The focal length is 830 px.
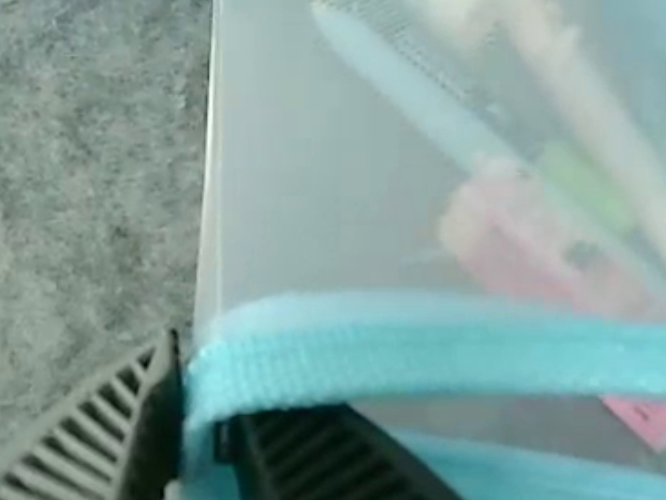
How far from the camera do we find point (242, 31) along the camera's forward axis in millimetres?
179

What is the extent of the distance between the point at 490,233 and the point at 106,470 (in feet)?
0.32

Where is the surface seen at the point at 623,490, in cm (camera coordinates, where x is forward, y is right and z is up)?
(14.8, 4.9, -4.1)

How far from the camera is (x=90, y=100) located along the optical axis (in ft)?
0.69

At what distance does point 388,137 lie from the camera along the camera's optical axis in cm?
17.0

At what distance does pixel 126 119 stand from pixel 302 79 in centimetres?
5.9

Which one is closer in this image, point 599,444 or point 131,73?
point 599,444

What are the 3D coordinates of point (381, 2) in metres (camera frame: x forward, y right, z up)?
(0.183, 0.011, 0.055)

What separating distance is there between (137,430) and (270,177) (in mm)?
79

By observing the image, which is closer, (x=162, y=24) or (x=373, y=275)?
(x=373, y=275)

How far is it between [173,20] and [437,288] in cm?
11.5

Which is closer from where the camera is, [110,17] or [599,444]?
[599,444]

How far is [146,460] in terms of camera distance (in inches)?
3.61

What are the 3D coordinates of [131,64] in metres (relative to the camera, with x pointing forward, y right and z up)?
(0.215, -0.054, 0.050)

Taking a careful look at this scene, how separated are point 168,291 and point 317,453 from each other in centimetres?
10.7

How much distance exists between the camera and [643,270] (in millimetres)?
163

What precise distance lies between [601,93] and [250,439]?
0.12 metres

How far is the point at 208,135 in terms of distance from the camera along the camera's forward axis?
20.6 cm

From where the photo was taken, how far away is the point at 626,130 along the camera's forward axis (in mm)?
173

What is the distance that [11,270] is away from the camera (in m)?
0.19

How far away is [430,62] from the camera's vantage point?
0.18 metres
